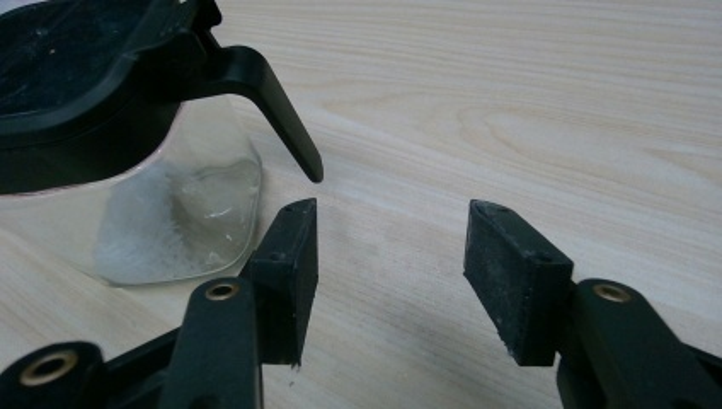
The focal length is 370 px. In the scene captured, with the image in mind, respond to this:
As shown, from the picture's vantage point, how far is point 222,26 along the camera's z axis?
29.1 cm

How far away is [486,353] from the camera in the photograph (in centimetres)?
12.1

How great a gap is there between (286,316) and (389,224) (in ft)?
0.29

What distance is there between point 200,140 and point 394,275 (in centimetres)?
14.1

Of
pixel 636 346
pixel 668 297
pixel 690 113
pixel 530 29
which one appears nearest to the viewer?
pixel 636 346

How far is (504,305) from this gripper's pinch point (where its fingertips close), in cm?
4.3

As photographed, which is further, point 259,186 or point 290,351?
point 259,186

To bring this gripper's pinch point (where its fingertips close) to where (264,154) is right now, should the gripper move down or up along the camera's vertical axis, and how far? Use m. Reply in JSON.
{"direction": "up", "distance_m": 0.033}

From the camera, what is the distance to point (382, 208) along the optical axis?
16.2cm

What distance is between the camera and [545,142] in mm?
169

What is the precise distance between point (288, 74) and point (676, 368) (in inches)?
9.10

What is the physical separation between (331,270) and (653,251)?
11.8cm

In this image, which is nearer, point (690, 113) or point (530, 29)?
point (690, 113)

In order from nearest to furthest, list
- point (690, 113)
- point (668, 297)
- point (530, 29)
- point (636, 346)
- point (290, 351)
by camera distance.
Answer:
point (636, 346) → point (290, 351) → point (668, 297) → point (690, 113) → point (530, 29)

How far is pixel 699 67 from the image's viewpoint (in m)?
0.18

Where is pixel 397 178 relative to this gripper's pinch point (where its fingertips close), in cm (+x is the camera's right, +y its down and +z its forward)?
(0.8, -1.9, 5.9)

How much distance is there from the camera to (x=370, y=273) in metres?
0.14

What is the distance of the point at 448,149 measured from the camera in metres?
0.18

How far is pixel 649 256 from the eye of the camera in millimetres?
131

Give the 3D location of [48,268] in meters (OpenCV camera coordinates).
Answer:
(-0.147, 0.030, 0.173)

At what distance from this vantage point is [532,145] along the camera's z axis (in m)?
0.17

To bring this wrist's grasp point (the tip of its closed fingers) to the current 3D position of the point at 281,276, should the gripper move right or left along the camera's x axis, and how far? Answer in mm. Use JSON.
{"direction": "left", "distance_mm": 24}

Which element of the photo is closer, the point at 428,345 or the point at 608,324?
the point at 608,324

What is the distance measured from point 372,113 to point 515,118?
0.07m

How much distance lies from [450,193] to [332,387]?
0.295 feet

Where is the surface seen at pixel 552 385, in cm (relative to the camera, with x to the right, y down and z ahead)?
(5.9, 5.6, 11.2)

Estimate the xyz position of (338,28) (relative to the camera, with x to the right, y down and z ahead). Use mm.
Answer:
(-16, -124, 260)
